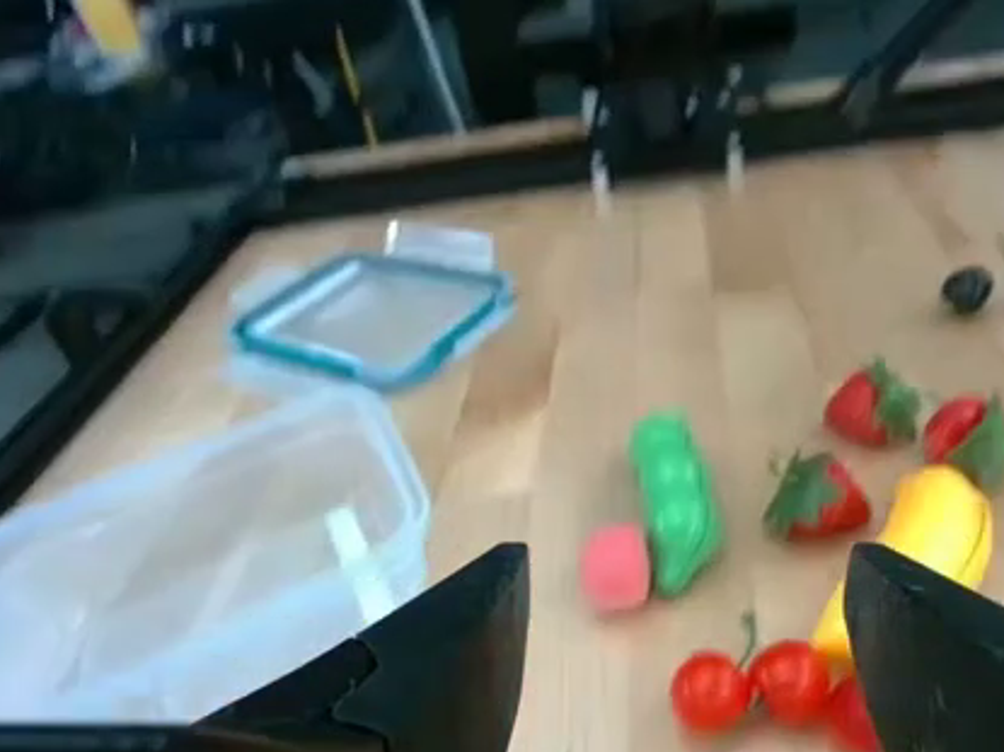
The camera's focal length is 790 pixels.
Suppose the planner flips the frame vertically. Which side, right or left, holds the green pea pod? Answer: right
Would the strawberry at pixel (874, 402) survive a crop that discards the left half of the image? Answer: yes
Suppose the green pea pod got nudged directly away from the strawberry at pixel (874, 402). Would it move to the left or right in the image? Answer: left
